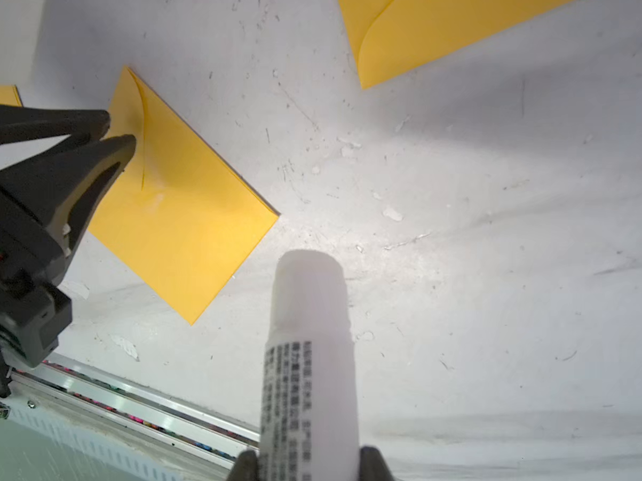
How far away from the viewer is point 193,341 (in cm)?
25.5

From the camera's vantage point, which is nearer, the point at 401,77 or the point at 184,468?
the point at 401,77

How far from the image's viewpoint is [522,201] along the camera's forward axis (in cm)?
16.5

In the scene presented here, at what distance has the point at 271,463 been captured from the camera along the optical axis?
0.075m

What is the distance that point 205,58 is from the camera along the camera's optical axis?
17.8 centimetres

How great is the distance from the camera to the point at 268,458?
7.6 centimetres

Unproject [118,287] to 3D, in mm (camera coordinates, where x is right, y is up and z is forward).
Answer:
(-150, -33, 257)

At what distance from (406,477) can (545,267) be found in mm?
169

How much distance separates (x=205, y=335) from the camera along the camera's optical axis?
25.1cm

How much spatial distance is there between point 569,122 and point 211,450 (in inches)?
13.14

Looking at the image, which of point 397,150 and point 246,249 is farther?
point 246,249

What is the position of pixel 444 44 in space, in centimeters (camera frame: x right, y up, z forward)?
(4.9, 7.2, 15.1)

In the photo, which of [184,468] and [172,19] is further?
[184,468]

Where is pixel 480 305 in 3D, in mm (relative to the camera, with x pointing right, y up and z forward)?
(82, -32, 187)

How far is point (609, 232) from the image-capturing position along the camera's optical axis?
160 millimetres

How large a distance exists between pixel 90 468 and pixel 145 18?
0.431 meters

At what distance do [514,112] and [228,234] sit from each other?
15.3 centimetres

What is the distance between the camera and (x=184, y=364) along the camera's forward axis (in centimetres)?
26.8

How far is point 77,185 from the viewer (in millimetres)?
146

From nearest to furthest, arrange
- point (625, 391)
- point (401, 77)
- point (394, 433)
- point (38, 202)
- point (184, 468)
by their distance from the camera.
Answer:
point (38, 202), point (401, 77), point (625, 391), point (394, 433), point (184, 468)

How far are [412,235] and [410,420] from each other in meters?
0.120

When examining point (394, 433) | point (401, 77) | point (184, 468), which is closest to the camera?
point (401, 77)

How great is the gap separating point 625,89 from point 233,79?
16.1cm
